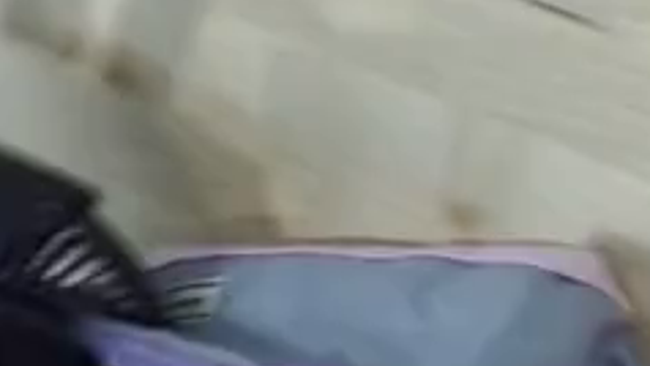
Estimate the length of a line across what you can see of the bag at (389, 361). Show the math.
Actual span ~ 18.8 cm
Endpoints: (99, 357), (639, 365)
Span in the image = sqrt((639 - 99)**2 + (365 - 357)**2) = 540 px
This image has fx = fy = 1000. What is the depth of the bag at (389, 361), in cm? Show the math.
Distance from the camera = focal length * actual span / span in the image = 1000 * 18.8 / 540 = 34.8 cm
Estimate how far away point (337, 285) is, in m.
0.37
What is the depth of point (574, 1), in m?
0.36
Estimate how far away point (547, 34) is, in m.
0.36
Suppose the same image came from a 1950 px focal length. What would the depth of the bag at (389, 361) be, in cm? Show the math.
Distance from the camera = focal length * actual span / span in the image = 1950 * 18.8 / 540 = 67.9 cm
